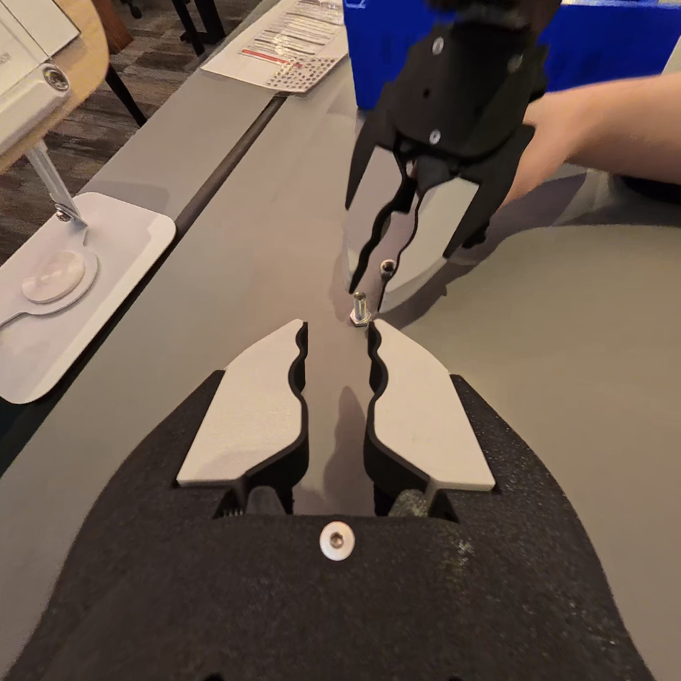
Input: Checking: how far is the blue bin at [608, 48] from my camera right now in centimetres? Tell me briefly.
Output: Maybe 23.6 cm.
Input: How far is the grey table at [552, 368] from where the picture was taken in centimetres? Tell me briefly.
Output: Close to 22.0 cm.
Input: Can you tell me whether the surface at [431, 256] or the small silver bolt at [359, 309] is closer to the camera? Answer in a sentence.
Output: The surface at [431, 256] is closer.
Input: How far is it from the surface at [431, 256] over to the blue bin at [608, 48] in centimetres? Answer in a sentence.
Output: It comes to 25.8 cm.
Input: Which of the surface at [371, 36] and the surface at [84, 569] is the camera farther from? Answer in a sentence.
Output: The surface at [371, 36] is further.
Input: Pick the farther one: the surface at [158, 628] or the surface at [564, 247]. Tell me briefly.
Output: The surface at [564, 247], by depth.
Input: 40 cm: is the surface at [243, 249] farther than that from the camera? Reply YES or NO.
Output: NO
